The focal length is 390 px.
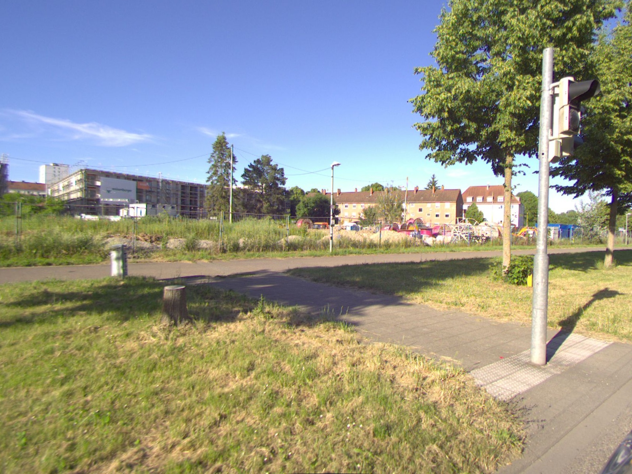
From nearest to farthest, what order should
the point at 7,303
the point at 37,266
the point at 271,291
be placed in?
1. the point at 7,303
2. the point at 271,291
3. the point at 37,266

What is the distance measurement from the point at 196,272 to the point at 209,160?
232ft

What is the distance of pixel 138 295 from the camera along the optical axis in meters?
7.46

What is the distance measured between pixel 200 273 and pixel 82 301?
180 inches

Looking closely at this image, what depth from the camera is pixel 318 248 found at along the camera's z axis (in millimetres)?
20871

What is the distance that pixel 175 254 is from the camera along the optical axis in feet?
52.2

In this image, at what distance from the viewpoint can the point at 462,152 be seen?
12088 mm

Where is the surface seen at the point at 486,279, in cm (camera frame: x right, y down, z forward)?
(527, 126, 1192)

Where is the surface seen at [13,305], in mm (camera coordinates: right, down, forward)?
(-5000, 1094, 6708)

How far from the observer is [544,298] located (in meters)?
8.23

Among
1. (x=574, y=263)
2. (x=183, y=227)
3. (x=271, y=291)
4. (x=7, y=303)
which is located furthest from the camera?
(x=183, y=227)

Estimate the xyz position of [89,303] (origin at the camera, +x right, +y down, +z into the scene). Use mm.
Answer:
(-3904, 1105, 6966)

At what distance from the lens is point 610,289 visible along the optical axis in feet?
32.7

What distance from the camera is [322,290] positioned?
8.81 meters

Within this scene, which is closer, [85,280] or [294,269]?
[85,280]

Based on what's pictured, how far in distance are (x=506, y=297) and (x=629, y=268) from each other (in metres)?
14.4

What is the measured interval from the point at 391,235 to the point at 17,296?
85.5 ft

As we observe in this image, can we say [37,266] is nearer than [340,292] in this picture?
No

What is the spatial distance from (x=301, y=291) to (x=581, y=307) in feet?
17.9

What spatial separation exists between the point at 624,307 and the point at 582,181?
14.3 meters

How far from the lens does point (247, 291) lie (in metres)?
8.60

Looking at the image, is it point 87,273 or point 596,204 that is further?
point 596,204

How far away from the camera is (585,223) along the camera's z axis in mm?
46454
